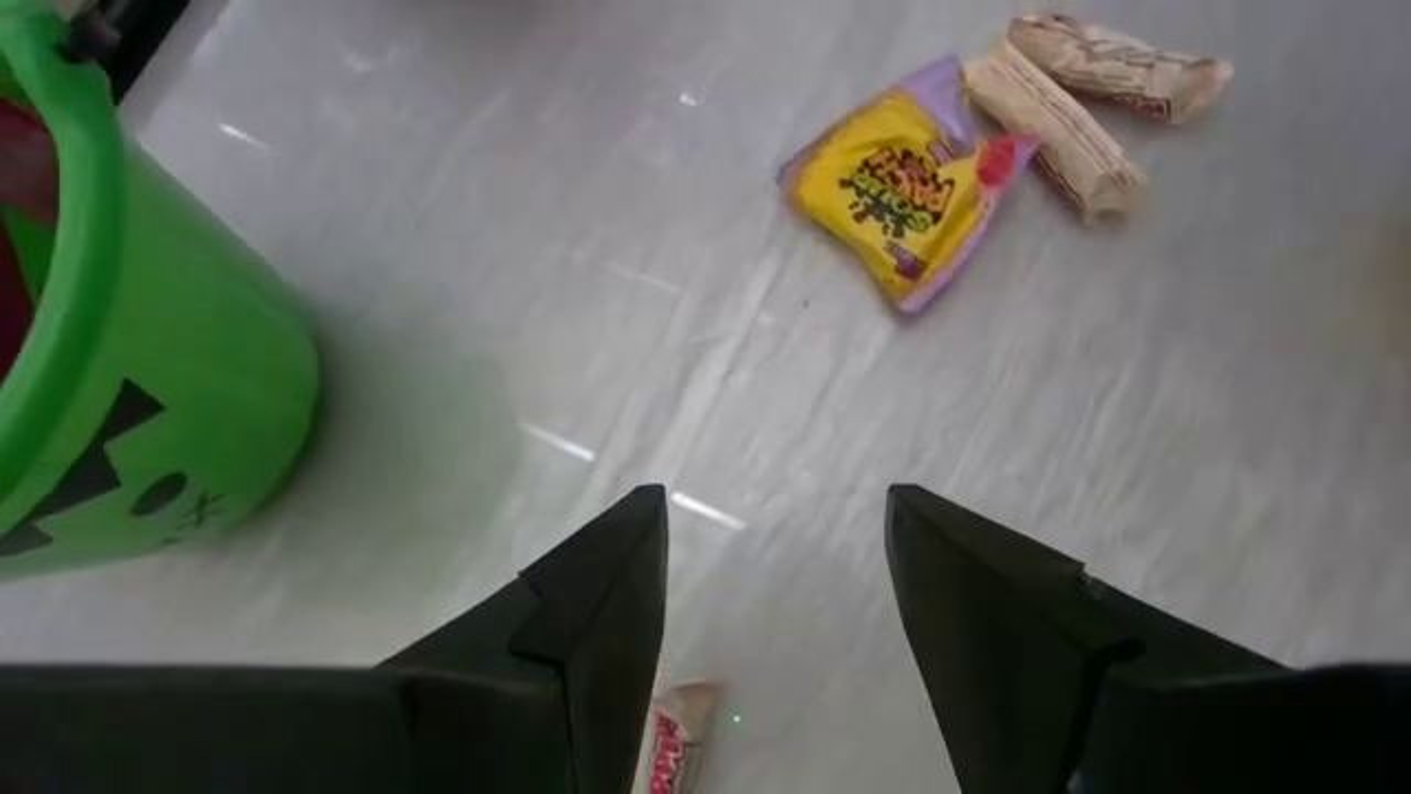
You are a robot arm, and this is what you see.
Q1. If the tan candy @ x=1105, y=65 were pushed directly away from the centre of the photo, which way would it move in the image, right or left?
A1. right

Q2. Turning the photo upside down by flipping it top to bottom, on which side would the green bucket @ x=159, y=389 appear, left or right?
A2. left

